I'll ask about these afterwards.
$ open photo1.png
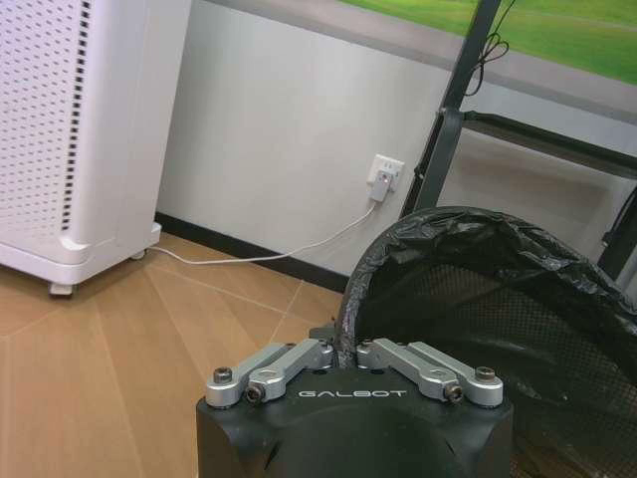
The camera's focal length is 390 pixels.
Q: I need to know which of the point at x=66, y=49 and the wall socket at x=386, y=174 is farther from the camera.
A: The wall socket at x=386, y=174
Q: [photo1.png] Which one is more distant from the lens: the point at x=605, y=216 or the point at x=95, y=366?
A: The point at x=605, y=216
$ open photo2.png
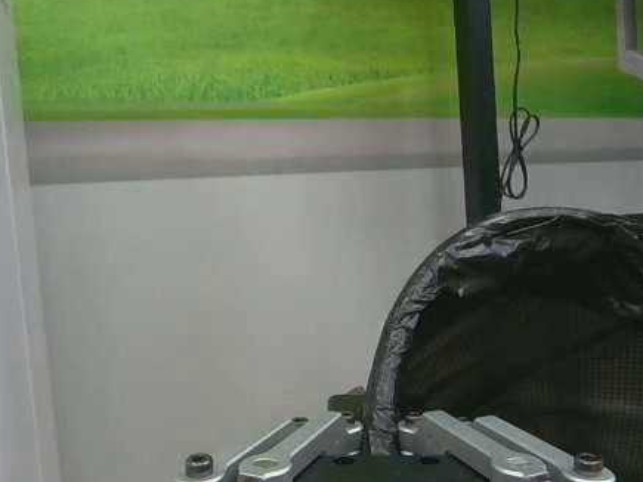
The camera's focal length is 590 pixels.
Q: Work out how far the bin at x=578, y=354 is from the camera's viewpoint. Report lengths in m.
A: 0.278 m
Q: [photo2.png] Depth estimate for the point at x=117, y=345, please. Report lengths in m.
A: 0.841 m
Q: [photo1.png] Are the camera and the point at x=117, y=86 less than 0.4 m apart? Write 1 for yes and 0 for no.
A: 0
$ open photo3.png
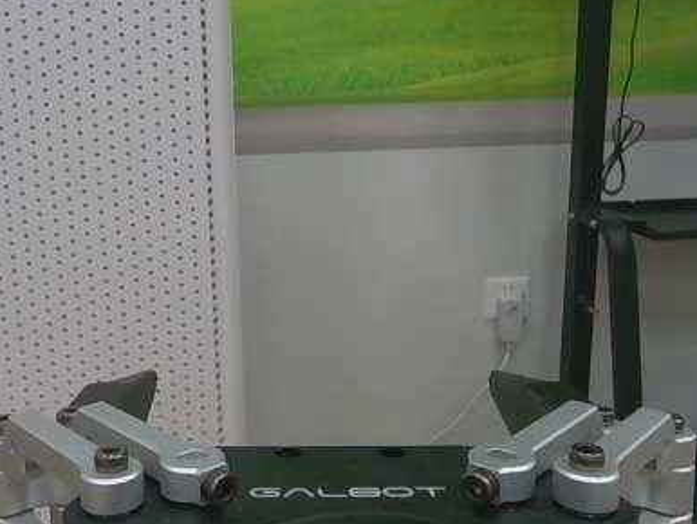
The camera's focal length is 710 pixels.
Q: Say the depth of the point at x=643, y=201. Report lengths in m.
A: 1.356 m
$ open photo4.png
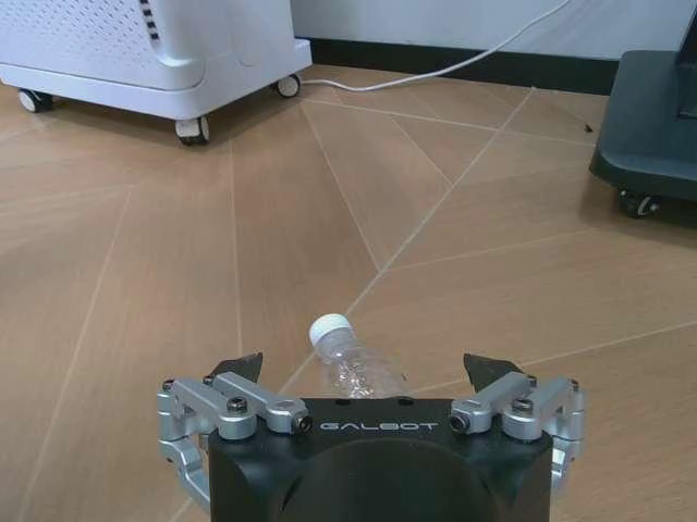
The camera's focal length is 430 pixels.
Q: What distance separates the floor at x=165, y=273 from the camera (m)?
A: 0.449 m
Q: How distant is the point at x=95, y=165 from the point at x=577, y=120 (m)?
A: 0.780 m
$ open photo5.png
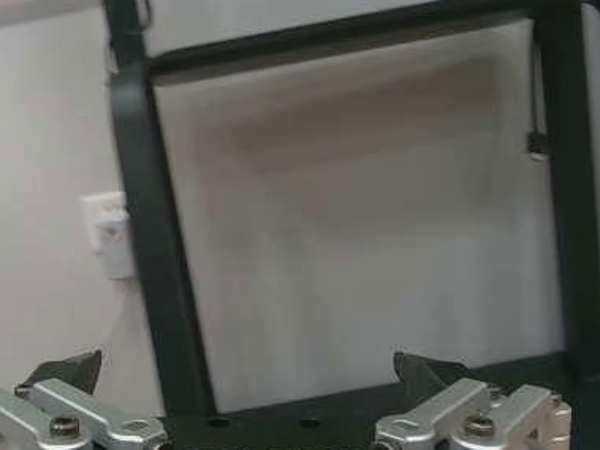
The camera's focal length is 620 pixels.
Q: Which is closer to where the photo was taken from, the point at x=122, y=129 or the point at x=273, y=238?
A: The point at x=122, y=129
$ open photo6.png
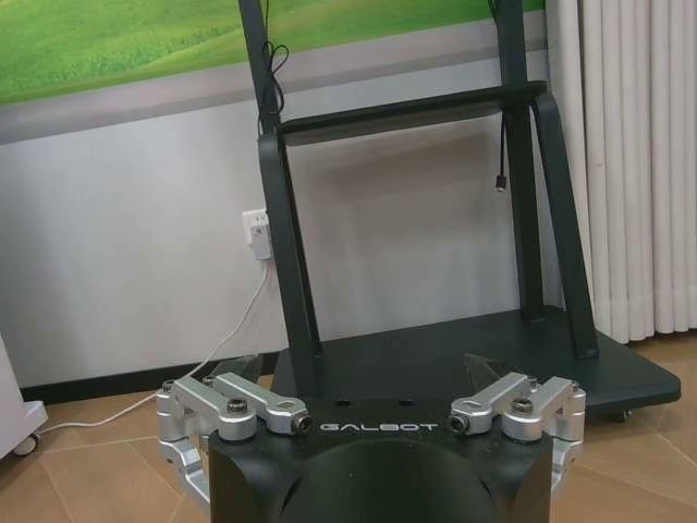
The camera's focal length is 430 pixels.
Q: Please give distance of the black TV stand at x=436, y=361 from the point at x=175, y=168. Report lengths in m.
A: 0.761 m
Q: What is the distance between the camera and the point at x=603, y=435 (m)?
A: 0.707 m
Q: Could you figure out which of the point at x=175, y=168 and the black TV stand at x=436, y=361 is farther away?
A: The point at x=175, y=168
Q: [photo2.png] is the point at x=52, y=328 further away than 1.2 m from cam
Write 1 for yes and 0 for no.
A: 0
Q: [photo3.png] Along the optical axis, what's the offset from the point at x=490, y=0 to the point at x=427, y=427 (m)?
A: 0.197 m
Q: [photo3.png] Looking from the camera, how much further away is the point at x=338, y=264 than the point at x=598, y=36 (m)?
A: 0.185 m
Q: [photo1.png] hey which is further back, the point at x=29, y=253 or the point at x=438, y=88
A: The point at x=438, y=88
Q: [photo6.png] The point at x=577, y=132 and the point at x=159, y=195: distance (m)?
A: 0.966 m
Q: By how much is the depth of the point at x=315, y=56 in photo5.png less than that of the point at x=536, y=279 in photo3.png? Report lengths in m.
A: 0.717 m
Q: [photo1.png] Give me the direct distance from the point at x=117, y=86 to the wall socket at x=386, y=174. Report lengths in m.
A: 0.679 m
